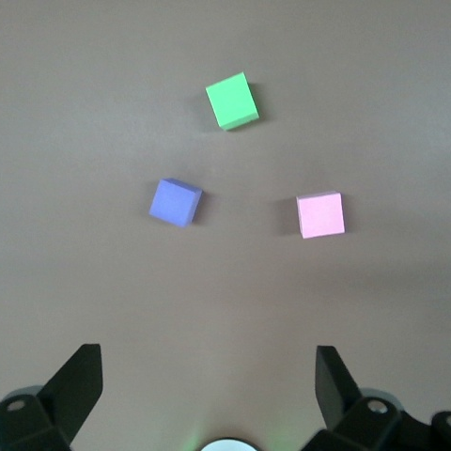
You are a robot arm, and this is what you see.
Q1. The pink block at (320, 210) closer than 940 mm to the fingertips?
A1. yes

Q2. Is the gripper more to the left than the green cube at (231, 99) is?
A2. yes

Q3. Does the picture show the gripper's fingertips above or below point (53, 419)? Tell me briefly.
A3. In the picture, the gripper's fingertips are above point (53, 419).

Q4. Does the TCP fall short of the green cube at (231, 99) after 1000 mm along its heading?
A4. no

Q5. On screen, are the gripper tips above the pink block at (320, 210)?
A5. No.

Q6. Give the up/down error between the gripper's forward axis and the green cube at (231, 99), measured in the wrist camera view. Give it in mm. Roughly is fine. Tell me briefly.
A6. Looks like 220 mm up.

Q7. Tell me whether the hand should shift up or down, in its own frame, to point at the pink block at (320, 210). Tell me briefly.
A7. Move the gripper up.

